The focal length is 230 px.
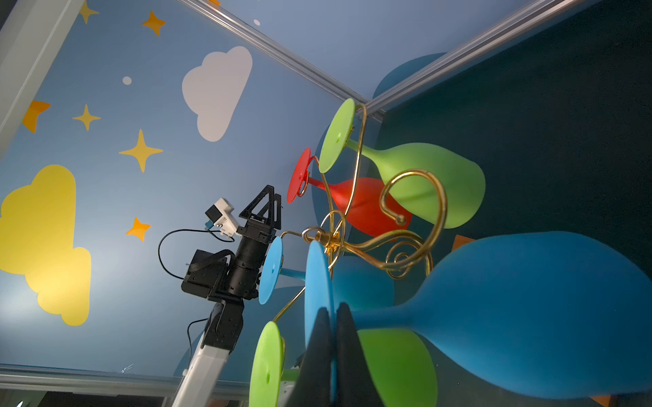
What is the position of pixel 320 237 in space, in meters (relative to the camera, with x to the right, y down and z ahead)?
(-0.008, 0.046, 0.221)

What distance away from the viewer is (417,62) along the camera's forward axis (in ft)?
2.04

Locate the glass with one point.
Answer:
[528, 317]

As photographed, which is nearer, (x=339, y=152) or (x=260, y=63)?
(x=339, y=152)

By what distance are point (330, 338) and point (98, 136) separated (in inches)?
33.44

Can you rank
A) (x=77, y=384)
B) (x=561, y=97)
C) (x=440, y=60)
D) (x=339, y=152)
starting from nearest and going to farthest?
(x=339, y=152) < (x=561, y=97) < (x=440, y=60) < (x=77, y=384)

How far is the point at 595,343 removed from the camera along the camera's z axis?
0.10 metres

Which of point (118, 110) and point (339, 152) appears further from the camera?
point (118, 110)

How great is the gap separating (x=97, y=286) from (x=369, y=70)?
96.7 centimetres

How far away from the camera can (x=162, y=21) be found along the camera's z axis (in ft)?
2.22

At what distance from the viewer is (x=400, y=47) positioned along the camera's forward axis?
1.960 feet

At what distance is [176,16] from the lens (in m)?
0.69

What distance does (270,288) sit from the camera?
10.39 inches

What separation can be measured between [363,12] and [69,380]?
1.13 meters

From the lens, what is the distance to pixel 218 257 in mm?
433

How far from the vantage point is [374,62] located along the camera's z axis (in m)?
0.68

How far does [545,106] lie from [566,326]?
43.0 centimetres

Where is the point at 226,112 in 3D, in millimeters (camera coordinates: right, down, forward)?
(-329, -223, 741)
